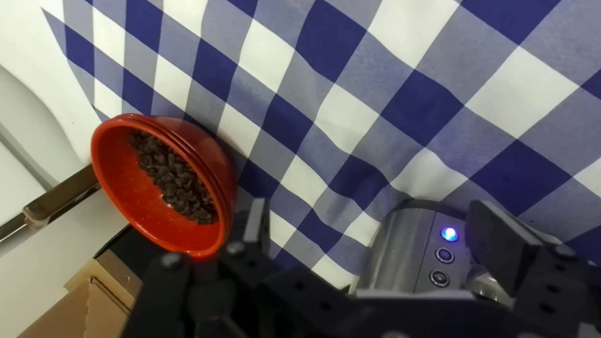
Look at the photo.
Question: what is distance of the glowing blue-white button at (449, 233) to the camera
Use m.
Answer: 0.248

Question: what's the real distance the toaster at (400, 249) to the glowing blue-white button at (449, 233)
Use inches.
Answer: 1.4

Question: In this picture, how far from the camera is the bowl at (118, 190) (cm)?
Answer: 39.4

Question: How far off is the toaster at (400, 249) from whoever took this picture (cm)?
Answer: 24.6

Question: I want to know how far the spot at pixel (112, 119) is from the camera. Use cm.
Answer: 32.1

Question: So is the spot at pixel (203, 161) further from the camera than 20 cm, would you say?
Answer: Yes

